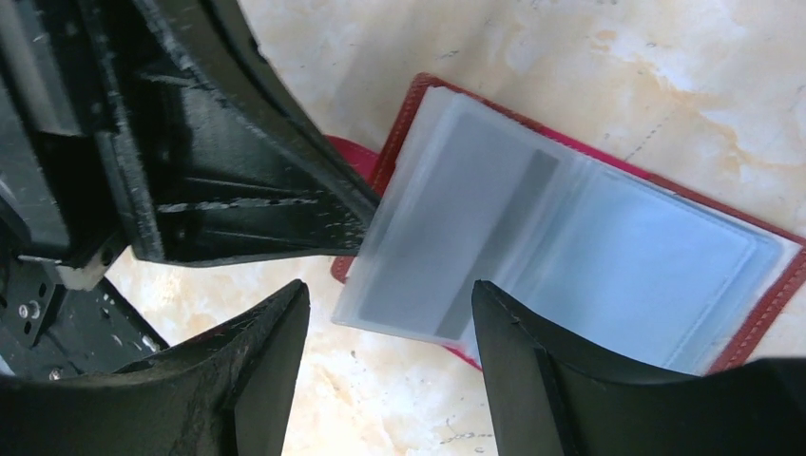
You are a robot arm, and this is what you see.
Query: Are the gripper fingertips closer than 0.06 m to the red card holder at pixel column 739, row 347?
(a) Yes (b) No
Result: b
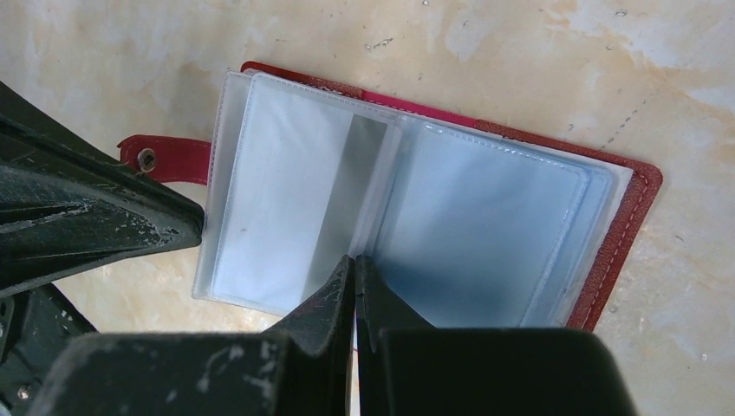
Query: Are the gripper fingertips closer than 0.23 m to the red card holder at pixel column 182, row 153?
(a) No (b) Yes
Result: b
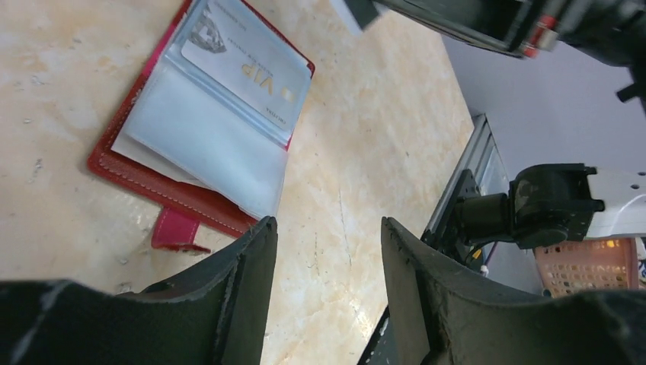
Query: Are the gripper fingertips closer than 0.1 m to the pale VIP card?
(a) Yes (b) No
Result: b
